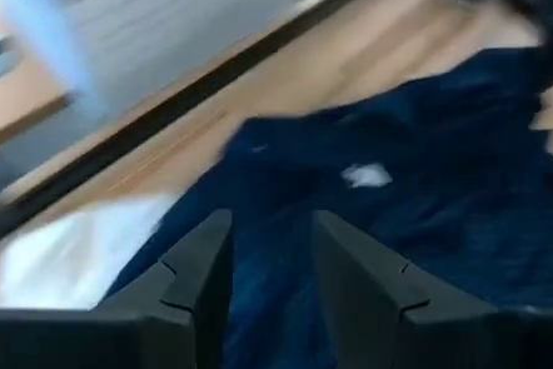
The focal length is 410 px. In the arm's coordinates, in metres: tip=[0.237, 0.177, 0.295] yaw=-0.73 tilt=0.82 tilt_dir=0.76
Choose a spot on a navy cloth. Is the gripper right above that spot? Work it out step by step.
Navy cloth: pixel (483, 209)
Spot straight below the gripper: (226, 326)
Error right in the image ≈ 0.282 m
Error up in the image ≈ 0.122 m
Image right, in the arm's axes = (cos(yaw), sin(yaw)) = (cos(-0.73), sin(-0.73)) = (0.745, -0.667)
Image up, in the arm's axes = (-sin(yaw), cos(yaw)) = (0.667, 0.745)
Move = error right × image right + error up × image up = 0.282 × (0.745, -0.667) + 0.122 × (0.667, 0.745) = (0.291, -0.097) m
New position = tip + move = (0.237, 0.177) + (0.291, -0.097) = (0.528, 0.080) m
Distance to move = √(0.291² + (-0.097)²) = 0.307 m
Lined up (within 0.02 m)? 0.307 ≥ 0.02, so no
